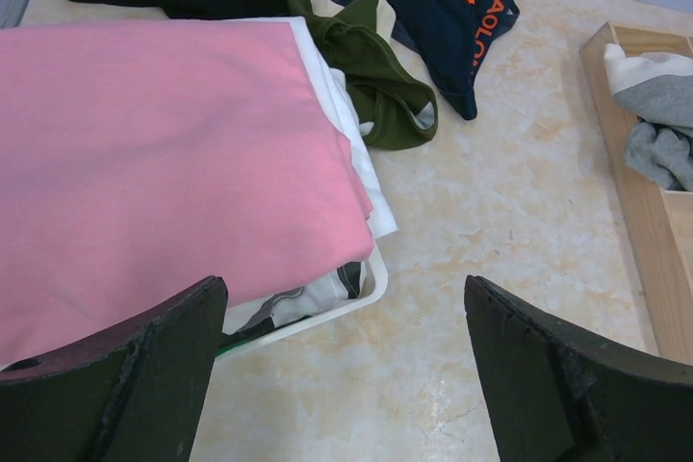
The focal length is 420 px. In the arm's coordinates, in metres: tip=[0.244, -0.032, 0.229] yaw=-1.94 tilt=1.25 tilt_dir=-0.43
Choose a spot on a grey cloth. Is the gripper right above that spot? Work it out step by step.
Grey cloth: at (683, 143)
Spot straight below the gripper: (294, 347)
Gap right in the picture ≈ 0.368 m
Gap up in the picture ≈ 0.193 m
Picture right, in the arm's axes = (cos(yaw), sin(yaw)) = (cos(-1.94), sin(-1.94)) = (-0.361, -0.933)
Picture up, in the arm's axes = (-sin(yaw), cos(yaw)) = (0.933, -0.361)
Move = gap right × picture right + gap up × picture up = 0.368 × (-0.361, -0.933) + 0.193 × (0.933, -0.361) = (0.047, -0.413) m
Goal = tip + move = (0.244, -0.032) + (0.047, -0.413) = (0.291, -0.445) m
Distance to move = √(0.047² + (-0.413)²) = 0.416 m
Lined up (within 0.02 m)? 0.416 ≥ 0.02, so no
